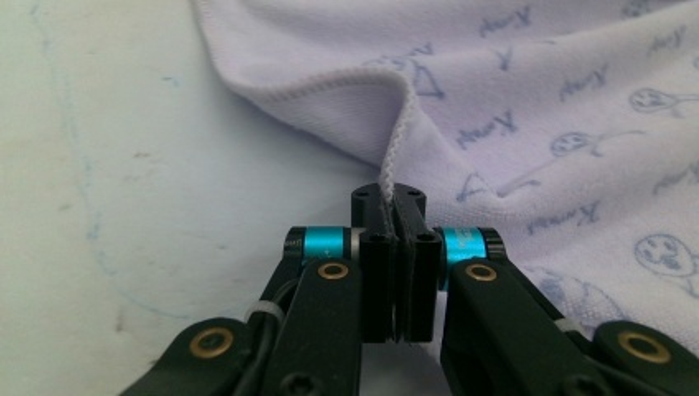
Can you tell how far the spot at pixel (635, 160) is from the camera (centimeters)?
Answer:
11.7 centimeters
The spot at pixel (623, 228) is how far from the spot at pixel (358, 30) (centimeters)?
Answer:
11.9 centimeters
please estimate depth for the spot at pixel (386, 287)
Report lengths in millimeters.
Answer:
76 millimeters
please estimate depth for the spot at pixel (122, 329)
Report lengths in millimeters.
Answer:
94 millimeters
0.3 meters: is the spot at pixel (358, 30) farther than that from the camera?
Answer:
no
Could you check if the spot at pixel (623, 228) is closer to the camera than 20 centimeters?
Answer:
yes
